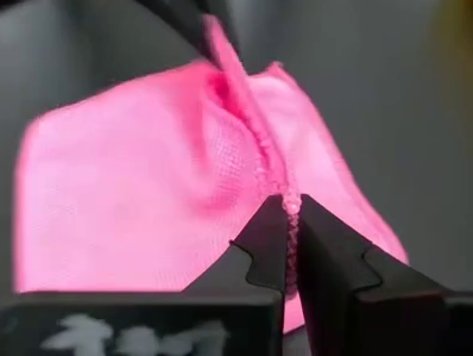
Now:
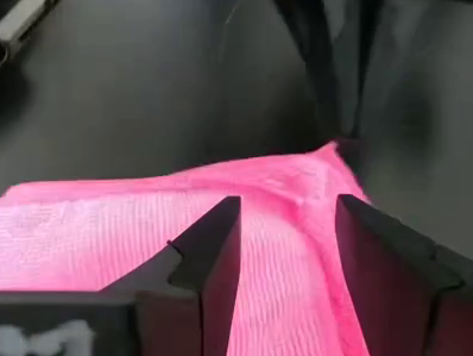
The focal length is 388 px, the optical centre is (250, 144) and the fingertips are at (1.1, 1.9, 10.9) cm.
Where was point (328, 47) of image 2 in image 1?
[168, 9]
